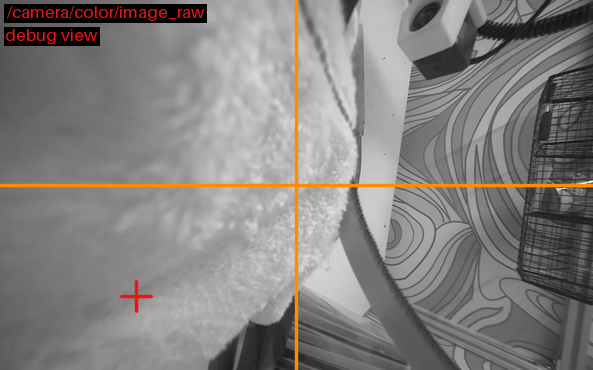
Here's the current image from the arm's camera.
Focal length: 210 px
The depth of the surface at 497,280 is 51 cm.
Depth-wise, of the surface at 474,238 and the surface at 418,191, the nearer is the surface at 474,238.
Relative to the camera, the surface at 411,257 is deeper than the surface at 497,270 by 11 cm.
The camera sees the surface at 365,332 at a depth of 18 cm.
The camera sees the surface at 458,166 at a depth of 57 cm.
